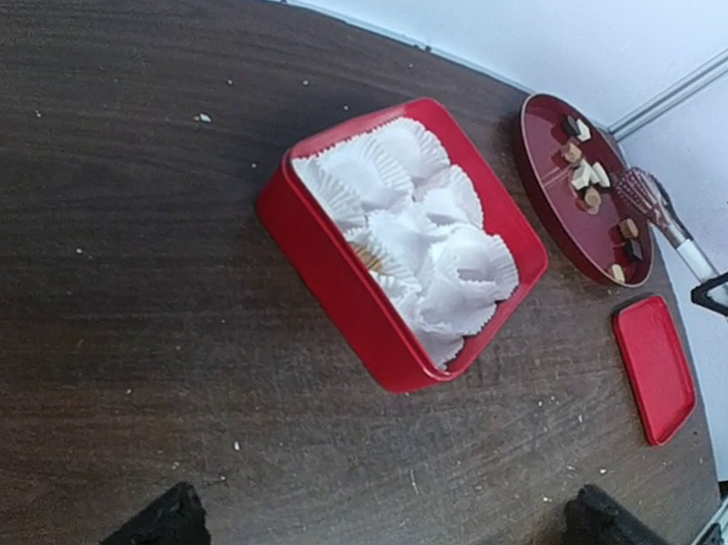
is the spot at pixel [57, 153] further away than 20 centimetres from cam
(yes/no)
Yes

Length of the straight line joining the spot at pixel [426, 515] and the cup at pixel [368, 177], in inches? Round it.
Approximately 10 inches.

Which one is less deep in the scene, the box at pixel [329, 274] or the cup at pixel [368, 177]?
The box is nearer the lens.

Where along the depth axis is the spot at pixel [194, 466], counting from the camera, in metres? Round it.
I'd say 0.24 metres.

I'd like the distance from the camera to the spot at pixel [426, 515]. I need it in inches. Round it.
The camera is 12 inches from the spot at pixel [426, 515].

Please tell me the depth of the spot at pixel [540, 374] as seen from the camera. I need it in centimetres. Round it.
42 centimetres from the camera.

